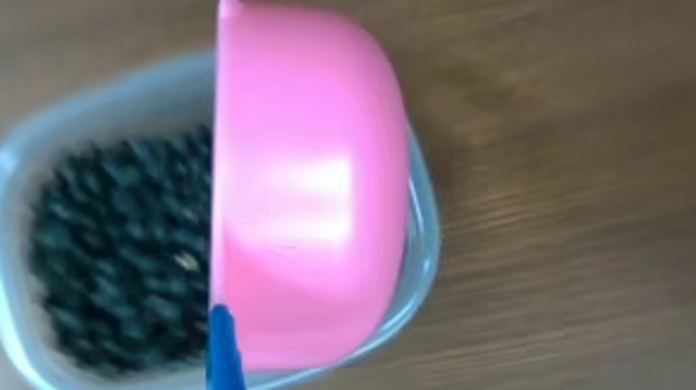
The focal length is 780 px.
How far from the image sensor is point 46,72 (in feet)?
1.165

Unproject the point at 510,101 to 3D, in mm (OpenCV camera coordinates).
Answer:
(70, -40, 352)

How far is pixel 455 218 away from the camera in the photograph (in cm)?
34.4

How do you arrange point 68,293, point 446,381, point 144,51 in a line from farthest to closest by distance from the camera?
1. point 144,51
2. point 446,381
3. point 68,293

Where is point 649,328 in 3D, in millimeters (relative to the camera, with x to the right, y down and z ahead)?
(124, 56, 337)

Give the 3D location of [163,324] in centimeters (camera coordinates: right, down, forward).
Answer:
(-7.1, 4.9, 28.9)

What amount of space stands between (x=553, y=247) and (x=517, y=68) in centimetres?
8.0

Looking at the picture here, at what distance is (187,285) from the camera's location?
0.292 metres

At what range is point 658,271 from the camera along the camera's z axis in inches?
13.41

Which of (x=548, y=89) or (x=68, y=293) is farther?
(x=548, y=89)

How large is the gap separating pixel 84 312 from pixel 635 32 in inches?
10.29

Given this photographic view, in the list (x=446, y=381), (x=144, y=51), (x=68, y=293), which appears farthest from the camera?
(x=144, y=51)

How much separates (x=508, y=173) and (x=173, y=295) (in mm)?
154

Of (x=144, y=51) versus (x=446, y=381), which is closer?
(x=446, y=381)

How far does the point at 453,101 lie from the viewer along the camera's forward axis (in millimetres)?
352

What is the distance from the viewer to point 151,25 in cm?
35.9

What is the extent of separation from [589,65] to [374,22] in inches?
3.75

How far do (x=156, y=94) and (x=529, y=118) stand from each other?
16.3 centimetres

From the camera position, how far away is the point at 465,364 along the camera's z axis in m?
0.334

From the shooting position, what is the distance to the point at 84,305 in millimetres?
285

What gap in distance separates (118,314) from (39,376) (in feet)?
0.127

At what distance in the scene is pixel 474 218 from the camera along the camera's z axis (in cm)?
34.4
